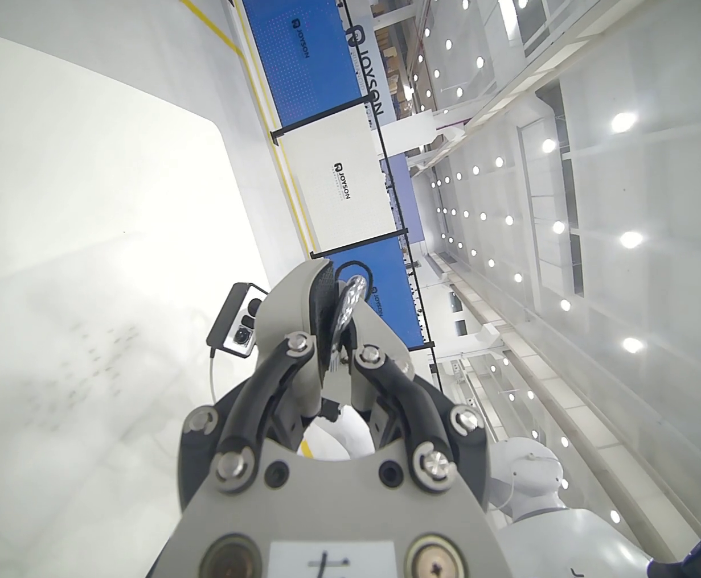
**Question:** camera to the spot at pixel (580, 359) distance pls
**Answer:** approximately 6.05 meters

**Question:** So how far is the spot at pixel (447, 18) from the spot at pixel (341, 160)?
**Answer:** approximately 7.26 meters

**Question:** What is the true 3D distance from the spot at pixel (625, 267) to the spot at pixel (580, 359)?
**Answer:** approximately 2.39 meters

**Question:** Does the spot at pixel (472, 206) or the spot at pixel (341, 160) sit farther from the camera?
**Answer:** the spot at pixel (472, 206)

